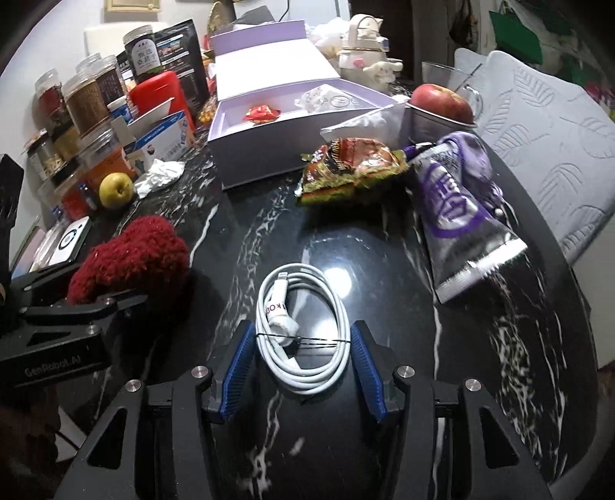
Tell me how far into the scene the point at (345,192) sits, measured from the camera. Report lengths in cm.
17 centimetres

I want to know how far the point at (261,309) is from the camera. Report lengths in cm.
13 centimetres

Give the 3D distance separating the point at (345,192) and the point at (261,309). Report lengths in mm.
102 millimetres

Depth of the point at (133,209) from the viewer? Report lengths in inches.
10 inches

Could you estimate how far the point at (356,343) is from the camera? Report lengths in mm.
107 millimetres

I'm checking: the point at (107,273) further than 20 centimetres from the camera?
No

